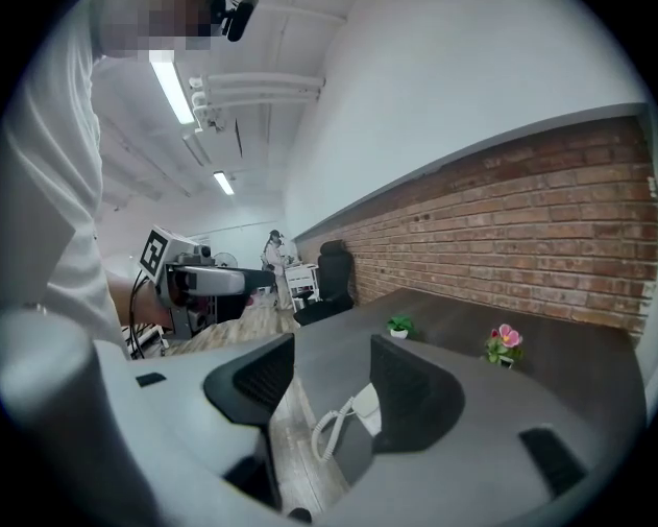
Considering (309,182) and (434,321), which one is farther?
(309,182)

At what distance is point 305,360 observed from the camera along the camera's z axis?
51.5 cm

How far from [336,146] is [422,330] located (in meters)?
1.497

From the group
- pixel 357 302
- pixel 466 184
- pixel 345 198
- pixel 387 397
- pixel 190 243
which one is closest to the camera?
pixel 387 397

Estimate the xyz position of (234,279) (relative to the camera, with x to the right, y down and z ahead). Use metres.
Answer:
(-0.099, 0.017, 0.150)

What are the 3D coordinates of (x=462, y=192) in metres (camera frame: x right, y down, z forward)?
(0.614, -0.323, 0.548)

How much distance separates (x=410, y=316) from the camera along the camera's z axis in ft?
2.147

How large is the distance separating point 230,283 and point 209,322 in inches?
5.15

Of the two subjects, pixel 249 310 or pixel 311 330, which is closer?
pixel 311 330

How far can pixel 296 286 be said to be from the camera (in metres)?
2.120

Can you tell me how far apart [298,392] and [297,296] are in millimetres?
1073

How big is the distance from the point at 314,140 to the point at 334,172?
0.711m

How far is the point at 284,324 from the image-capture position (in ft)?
7.951

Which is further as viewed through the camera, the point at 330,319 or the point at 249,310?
the point at 249,310

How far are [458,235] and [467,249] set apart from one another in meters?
0.084

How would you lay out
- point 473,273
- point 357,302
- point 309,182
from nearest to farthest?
point 473,273 → point 357,302 → point 309,182

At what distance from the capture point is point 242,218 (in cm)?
429.8

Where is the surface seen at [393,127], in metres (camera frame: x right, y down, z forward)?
(0.342, -0.721, 0.635)

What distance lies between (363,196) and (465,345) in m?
1.031

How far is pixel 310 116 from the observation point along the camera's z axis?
1.525 metres

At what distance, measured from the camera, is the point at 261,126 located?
6.136 ft

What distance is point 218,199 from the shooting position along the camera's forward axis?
3929mm

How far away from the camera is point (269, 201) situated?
14.919 ft
